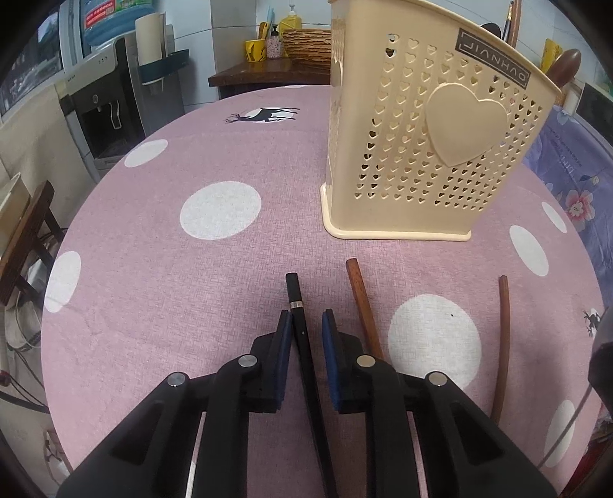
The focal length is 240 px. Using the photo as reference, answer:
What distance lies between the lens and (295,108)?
315mm

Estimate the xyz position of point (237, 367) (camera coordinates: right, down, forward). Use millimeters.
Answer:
(-24, 39, 74)

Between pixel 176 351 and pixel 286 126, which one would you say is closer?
pixel 176 351

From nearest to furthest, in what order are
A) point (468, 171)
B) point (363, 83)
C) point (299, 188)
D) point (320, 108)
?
point (363, 83) < point (468, 171) < point (299, 188) < point (320, 108)

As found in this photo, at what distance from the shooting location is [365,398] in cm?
6.4

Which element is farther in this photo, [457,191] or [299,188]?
[299,188]

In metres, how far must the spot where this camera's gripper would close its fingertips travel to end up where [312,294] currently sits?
0.017

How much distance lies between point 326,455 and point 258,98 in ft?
1.579

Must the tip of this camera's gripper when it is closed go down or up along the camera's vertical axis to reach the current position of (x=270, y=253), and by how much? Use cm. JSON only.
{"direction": "up", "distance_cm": 3.7}

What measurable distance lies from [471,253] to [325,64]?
69.8 centimetres

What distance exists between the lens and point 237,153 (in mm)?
234

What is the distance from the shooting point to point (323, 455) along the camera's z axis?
8.7 cm

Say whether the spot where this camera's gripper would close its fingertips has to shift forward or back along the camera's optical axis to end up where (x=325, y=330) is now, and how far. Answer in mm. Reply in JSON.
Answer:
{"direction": "back", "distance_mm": 26}

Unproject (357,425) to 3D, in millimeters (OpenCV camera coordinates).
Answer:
(26, 88, 98)

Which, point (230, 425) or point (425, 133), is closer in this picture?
point (230, 425)

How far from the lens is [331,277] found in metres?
0.150

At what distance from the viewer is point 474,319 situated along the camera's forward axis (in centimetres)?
13.2

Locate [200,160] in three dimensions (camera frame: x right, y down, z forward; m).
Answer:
(-0.118, -0.107, 0.227)

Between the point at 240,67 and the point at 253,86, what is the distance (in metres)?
0.156

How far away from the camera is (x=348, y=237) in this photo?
16.6 cm

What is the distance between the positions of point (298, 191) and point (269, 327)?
0.118m

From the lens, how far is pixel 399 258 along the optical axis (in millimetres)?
160

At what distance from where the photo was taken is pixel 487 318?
131mm

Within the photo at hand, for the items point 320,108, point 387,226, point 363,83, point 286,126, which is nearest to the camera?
point 363,83

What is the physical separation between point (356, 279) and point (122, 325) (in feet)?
0.533

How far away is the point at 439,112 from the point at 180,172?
240mm

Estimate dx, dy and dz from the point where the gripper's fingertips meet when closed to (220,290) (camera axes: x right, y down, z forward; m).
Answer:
(-0.055, -0.014, 0.011)
